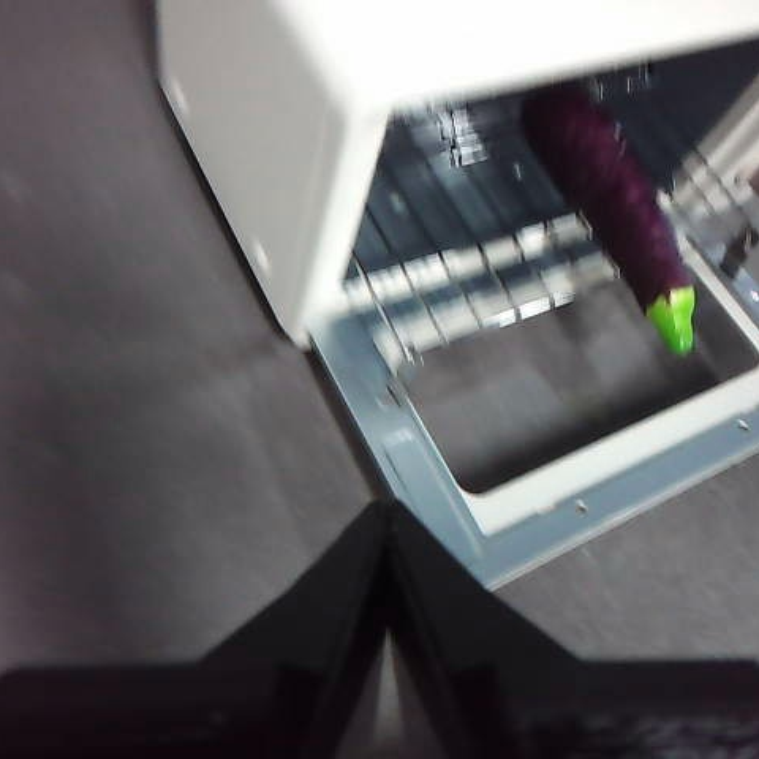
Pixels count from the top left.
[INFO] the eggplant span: 0.148 m
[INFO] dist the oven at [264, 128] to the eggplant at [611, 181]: 0.180 m
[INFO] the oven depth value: 0.312 m
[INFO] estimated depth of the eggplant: 0.373 m
